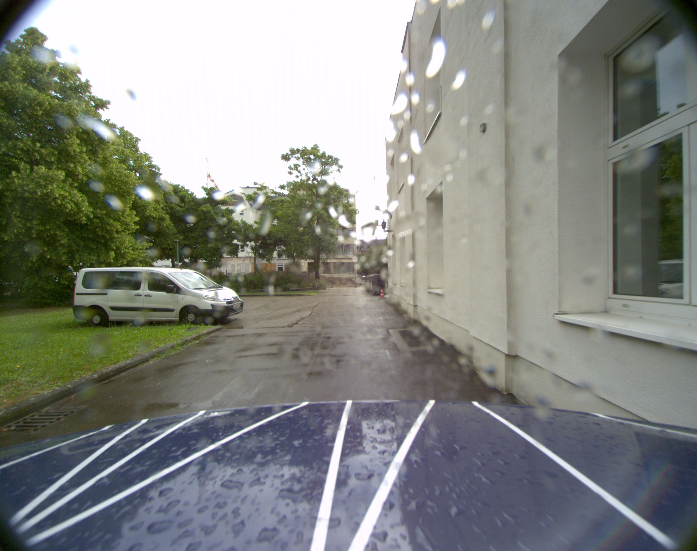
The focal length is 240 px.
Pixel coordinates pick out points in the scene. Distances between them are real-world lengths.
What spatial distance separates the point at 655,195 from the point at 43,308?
20.8 metres

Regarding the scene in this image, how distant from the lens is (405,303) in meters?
8.80

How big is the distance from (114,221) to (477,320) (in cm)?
1776

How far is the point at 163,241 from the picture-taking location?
2004cm

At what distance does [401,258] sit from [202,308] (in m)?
7.10

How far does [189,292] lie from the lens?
746 cm

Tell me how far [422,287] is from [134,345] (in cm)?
688

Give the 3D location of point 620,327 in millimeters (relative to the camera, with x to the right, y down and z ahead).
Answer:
(2214, 403, 2004)

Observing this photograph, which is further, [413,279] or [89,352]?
[413,279]

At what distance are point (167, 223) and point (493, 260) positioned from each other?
949 inches

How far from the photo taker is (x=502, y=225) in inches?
107

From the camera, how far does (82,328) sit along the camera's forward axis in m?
7.72

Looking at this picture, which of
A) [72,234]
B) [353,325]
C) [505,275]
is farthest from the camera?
[72,234]

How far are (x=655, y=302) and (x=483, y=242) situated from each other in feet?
5.02

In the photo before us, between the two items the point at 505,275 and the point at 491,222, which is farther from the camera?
the point at 491,222

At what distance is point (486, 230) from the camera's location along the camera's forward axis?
10.1 ft

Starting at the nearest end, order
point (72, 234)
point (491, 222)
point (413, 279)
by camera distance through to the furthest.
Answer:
point (491, 222) < point (413, 279) < point (72, 234)

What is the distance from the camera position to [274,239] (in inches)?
960

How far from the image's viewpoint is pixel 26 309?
13.4 m

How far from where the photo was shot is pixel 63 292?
40.4ft

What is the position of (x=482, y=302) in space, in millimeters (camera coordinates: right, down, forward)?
(1727, 314, 3192)

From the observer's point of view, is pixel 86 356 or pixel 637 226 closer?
pixel 637 226

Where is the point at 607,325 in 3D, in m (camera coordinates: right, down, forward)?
(2.21, 0.40, 2.10)
